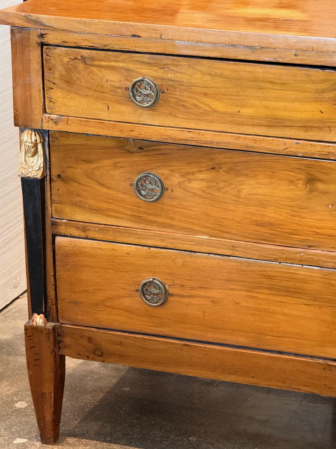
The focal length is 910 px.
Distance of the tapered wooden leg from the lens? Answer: I'd say 1.98m.
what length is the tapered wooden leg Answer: Around 0.26m, longest side.
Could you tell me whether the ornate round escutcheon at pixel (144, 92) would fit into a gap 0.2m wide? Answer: yes
